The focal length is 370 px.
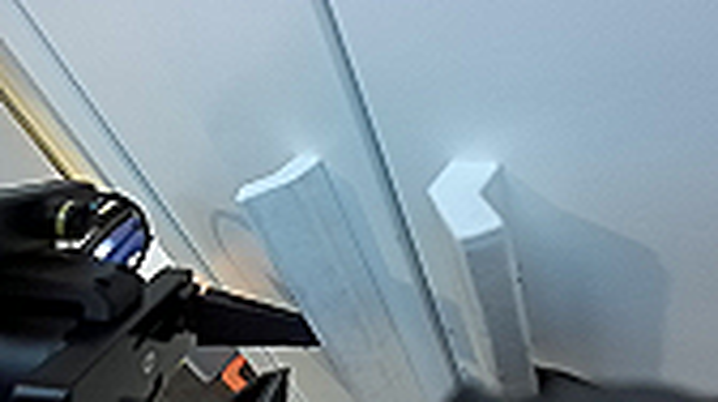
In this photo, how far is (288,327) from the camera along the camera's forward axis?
18.7cm

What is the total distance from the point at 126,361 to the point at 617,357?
175mm

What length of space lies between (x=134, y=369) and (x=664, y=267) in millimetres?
186

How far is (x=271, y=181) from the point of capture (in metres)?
0.13

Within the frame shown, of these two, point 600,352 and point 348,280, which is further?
point 348,280

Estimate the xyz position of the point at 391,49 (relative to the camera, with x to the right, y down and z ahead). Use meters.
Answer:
(0.010, -0.038, 0.092)

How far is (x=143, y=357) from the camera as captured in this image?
0.16 m

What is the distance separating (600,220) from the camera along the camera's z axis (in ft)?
0.27

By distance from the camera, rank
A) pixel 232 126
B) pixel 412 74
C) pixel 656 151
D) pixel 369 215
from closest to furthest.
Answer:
pixel 656 151, pixel 412 74, pixel 369 215, pixel 232 126

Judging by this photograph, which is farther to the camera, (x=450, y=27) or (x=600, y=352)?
(x=600, y=352)

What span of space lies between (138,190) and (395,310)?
29.9 cm

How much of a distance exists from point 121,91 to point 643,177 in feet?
0.86

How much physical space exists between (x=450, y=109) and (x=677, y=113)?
43 millimetres

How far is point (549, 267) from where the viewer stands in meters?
0.10

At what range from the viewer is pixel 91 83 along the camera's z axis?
25.9 cm

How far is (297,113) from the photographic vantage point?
0.13 meters

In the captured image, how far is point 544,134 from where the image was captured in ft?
0.26

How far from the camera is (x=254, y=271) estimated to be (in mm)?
274

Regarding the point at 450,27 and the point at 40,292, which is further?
the point at 40,292

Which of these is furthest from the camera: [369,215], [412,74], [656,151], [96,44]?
[96,44]

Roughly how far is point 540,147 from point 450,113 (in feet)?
0.07

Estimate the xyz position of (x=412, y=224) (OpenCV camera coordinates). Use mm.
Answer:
(21, 7, 125)

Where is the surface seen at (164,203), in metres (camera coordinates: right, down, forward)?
(-0.161, -0.001, 0.325)
